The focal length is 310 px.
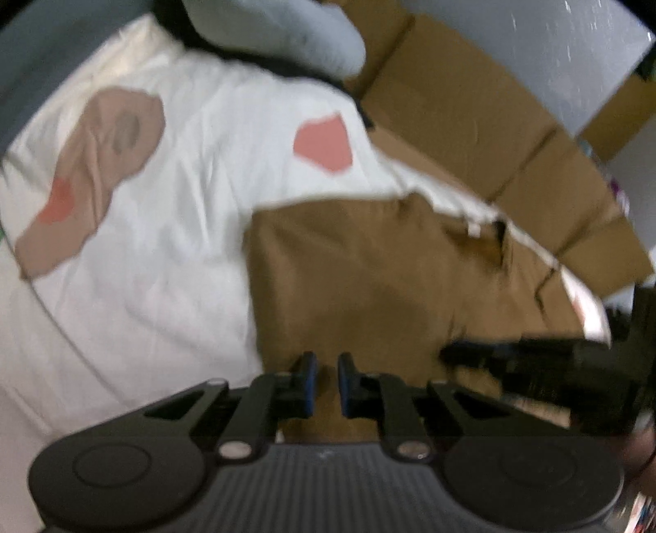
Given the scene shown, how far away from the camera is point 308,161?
0.222m

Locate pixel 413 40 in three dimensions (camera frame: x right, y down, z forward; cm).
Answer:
(13.5, -37.1, 33.4)

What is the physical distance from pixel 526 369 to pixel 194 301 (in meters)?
0.204

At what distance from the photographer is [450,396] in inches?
3.15

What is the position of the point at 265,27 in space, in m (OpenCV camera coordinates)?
(-0.054, -0.226, 0.190)

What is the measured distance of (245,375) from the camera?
152 mm

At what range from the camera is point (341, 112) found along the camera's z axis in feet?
0.838

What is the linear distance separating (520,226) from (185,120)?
0.600 metres

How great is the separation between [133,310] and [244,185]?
110mm

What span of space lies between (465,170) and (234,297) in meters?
0.486

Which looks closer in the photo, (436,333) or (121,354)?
(121,354)

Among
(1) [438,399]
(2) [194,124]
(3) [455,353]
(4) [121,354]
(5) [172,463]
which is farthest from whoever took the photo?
(3) [455,353]

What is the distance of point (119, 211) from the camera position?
0.159 m

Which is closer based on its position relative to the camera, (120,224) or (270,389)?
(270,389)

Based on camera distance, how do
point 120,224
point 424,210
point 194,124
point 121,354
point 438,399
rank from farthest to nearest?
point 424,210, point 194,124, point 120,224, point 121,354, point 438,399

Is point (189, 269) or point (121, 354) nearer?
point (121, 354)

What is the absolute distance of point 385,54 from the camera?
14.48 inches

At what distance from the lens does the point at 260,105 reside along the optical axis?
20.6 cm

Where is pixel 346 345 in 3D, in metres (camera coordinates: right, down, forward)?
(0.012, 0.039, 0.178)

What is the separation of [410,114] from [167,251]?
452mm

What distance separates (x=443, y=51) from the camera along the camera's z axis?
33.3 cm

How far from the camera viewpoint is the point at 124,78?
0.521ft

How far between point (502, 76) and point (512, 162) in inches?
6.35
